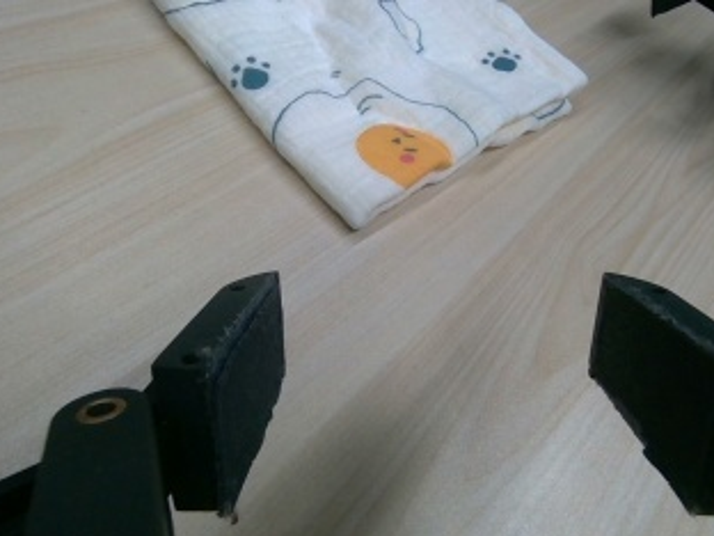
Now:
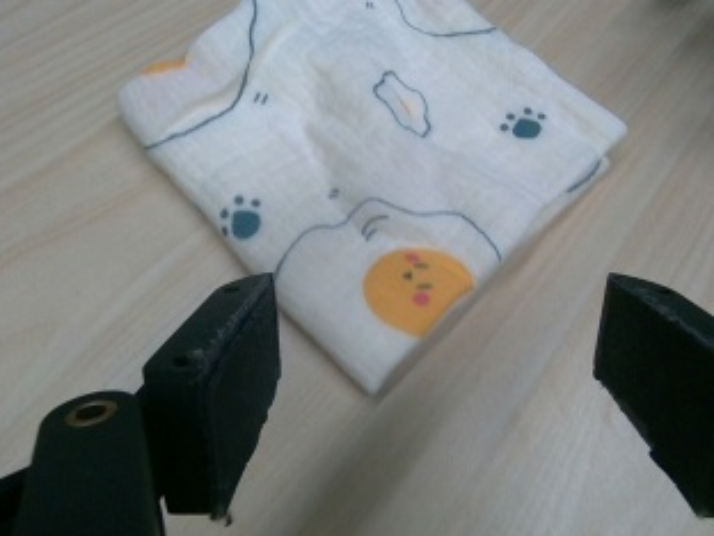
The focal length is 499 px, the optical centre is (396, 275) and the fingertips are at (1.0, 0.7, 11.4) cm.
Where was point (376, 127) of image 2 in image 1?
[378, 28]
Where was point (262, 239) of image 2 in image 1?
[268, 91]
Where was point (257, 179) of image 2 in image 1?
[269, 49]
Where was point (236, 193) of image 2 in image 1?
[249, 54]
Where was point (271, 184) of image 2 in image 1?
[281, 55]
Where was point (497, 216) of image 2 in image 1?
[477, 109]
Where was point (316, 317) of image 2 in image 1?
[311, 155]
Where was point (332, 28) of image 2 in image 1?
out of view
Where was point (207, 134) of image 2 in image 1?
[227, 8]
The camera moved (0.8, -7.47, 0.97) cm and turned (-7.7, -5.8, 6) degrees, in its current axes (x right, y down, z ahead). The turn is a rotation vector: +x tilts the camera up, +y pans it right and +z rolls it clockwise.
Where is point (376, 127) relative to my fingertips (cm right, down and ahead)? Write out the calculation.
Match in image 1: (378, 28)
Lens distortion: small
Corrected for the turn = (378, 28) rotated by (7.7, 5.8, -6) degrees = (398, -61)
Disparity in y = -61 − 127 = -188 px
Pixels from centre = -61 − 275 = -336 px
Depth = (focal length × move down − pixels from centre × move ahead) / disparity = (499 × (-7.47) − (-336) × 0.97) / (-188) = (-3727.53 − (-325.92)) / (-188) = -3401.61 / (-188) = 18.1 cm
Right of the camera = (x − centre x) × depth / focal length = (376 − 396) × 18.1 / 499 = -0.7 cm
Down from the camera = (y − centre y) × depth / focal length = (127 − 275) × 18.1 / 499 = -5.4 cm
Offset = (right, down, depth) − fingertips = (-0.7, -5.4, 18.1) − (1.0, 0.7, 11.4) = (-1.7, -6.1, 6.7) cm
Would the fingertips close on that exact spot? no
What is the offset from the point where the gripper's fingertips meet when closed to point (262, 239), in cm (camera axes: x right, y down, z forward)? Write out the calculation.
Match in image 1: (268, 91)
Lens distortion: small
Corrected for the turn = (268, 91) rotated by (7.7, 5.8, -6) degrees = (292, 29)
Disparity in y = 29 − 239 = -210 px
Pixels from centre = 29 − 275 = -246 px
Depth = (focal length × move down − pixels from centre × move ahead) / disparity = (499 × (-7.47) − (-246) × 0.97) / (-210) = (-3727.53 − (-238.62)) / (-210) = -3488.91 / (-210) = 16.6 cm
Right of the camera = (x − centre x) × depth / focal length = (262 − 396) × 16.6 / 499 = -4.5 cm
Down from the camera = (y − centre y) × depth / focal length = (239 − 275) × 16.6 / 499 = -1.2 cm
Offset = (right, down, depth) − fingertips = (-4.5, -1.2, 16.6) − (1.0, 0.7, 11.4) = (-5.5, -1.9, 5.2) cm
Would the fingertips close on that exact spot? no
